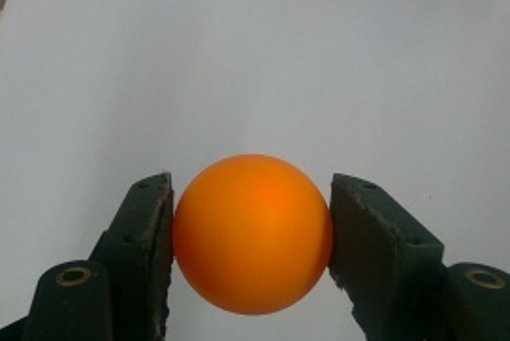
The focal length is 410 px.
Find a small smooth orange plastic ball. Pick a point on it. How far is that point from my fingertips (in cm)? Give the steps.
Where the fingertips would meet: at (251, 208), depth: about 11.4 cm
Small smooth orange plastic ball: at (251, 223), depth: about 7.7 cm
Ahead = object depth - fingertip depth = 7.7 - 11.4 = -3.7 cm
Right of the fingertips: about -0.3 cm
Down from the fingertips: about 0.0 cm
Total distance = sqrt(ahead^2 + right^2 + down^2) = sqrt((-3.7)^2 + (-0.3)^2 + 0.0^2) = 3.7 cm
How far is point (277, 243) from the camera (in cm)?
7.7
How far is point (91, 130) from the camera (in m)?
0.327
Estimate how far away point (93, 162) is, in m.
0.321
